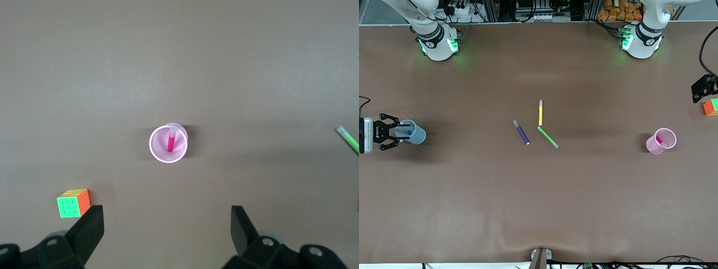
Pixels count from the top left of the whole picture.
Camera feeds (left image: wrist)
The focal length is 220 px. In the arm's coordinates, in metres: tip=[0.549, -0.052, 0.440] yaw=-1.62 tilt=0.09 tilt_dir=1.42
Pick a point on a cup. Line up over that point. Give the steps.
Cup: pixel (168, 143)
Spot straight below the gripper: (191, 146)
Gap right in the picture ≈ -0.059 m
Gap up in the picture ≈ 0.013 m
Picture right, in the arm's axes = (cos(yaw), sin(yaw)) = (cos(-1.62), sin(-1.62)) = (-0.049, -0.999)
Picture up, in the arm's axes = (-sin(yaw), cos(yaw)) = (0.999, -0.049)
Move = gap right · picture right + gap up · picture up = -0.059 · (-0.049, -0.999) + 0.013 · (0.999, -0.049) = (0.016, 0.058) m
Goal = tip + move = (0.549, -0.052) + (0.016, 0.058) = (0.565, 0.006) m
Length of the move = √(0.016² + 0.058²) = 0.060 m
Lined up before the move (within 0.02 m)? 0.060 ≥ 0.02, so no
